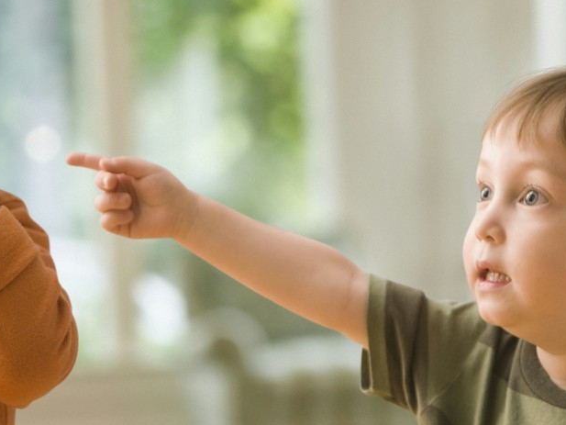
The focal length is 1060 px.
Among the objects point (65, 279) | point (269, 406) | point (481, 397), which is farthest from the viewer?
point (65, 279)

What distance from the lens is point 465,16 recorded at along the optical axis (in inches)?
192

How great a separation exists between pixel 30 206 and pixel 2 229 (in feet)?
12.0

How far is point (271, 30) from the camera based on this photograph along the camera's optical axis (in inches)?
191

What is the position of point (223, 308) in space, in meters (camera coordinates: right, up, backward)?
(-0.23, -0.37, -4.04)

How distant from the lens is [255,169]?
479 cm

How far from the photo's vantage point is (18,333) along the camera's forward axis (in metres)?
0.79

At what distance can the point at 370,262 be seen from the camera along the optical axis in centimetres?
487

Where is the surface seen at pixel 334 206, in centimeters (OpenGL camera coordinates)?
(23, 3, -485)

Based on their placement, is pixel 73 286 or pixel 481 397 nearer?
pixel 481 397

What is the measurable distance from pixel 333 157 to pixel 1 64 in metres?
1.53

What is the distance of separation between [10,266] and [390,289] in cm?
41

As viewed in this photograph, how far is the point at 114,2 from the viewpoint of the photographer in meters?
4.57

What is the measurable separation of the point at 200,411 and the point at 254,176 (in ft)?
4.14

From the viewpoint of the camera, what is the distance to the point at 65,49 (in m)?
4.54

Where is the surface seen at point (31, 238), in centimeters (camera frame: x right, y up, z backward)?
(-21, -2, -88)

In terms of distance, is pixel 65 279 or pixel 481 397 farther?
pixel 65 279

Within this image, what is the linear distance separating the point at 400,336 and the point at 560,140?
243 millimetres

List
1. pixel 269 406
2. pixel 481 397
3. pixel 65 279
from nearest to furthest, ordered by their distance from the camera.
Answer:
pixel 481 397
pixel 269 406
pixel 65 279

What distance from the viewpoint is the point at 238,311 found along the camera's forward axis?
409cm

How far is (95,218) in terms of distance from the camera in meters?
4.59

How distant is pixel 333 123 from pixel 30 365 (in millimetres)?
4094

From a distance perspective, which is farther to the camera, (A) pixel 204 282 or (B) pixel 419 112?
(B) pixel 419 112
